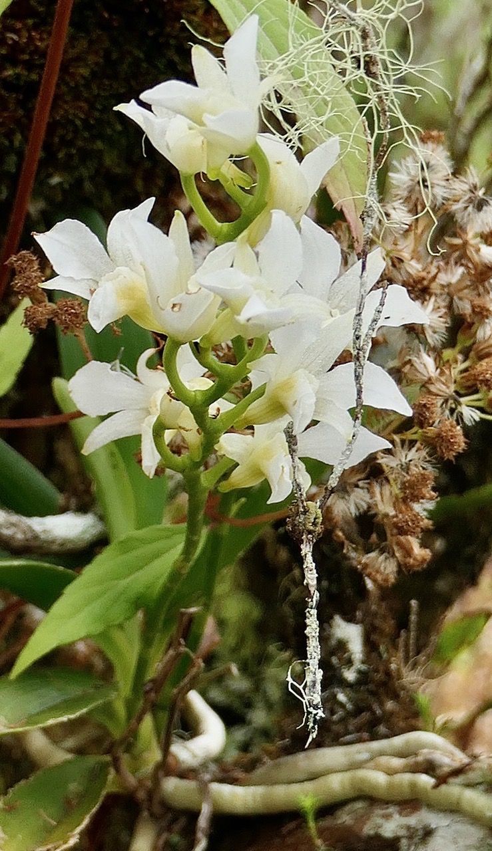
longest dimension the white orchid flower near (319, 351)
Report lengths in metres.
0.053 meters
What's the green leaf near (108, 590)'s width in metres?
0.019 meters
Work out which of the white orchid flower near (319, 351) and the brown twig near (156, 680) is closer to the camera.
the white orchid flower
